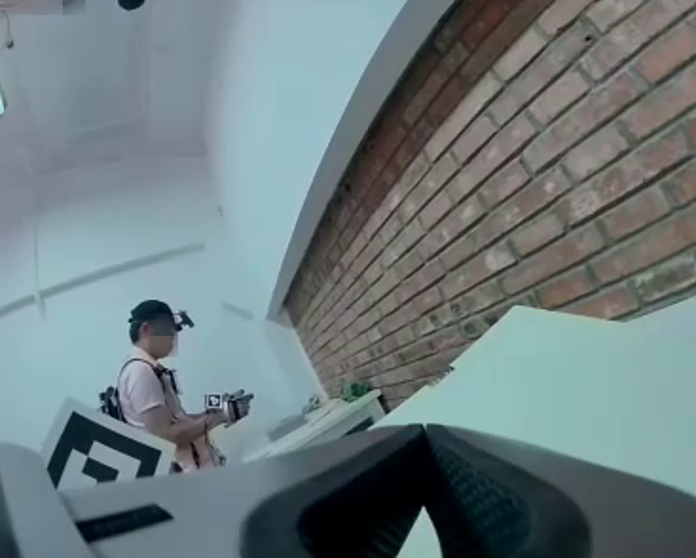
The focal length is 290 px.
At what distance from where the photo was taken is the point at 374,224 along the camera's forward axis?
87.6 cm

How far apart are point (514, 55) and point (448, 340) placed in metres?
0.674

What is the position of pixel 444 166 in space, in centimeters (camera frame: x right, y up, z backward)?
(20.6, 25.7, -59.3)

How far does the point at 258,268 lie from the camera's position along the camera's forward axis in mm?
1682

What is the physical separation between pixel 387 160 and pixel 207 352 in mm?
1672

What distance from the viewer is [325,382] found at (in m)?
1.762

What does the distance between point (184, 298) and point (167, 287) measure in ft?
0.512

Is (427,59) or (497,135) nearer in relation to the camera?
(497,135)

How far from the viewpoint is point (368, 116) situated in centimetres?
67.8

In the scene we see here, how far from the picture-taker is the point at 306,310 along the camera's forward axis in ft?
5.354

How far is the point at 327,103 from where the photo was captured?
2.241 ft

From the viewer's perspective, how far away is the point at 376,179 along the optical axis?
0.811 metres

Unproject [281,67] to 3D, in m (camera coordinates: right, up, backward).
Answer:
(-0.256, 0.698, -0.866)

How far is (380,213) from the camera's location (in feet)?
2.742

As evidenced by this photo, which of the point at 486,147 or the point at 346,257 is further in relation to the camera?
the point at 346,257

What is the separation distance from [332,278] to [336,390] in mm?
755

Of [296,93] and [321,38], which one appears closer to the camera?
[321,38]

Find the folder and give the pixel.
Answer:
[617, 380]
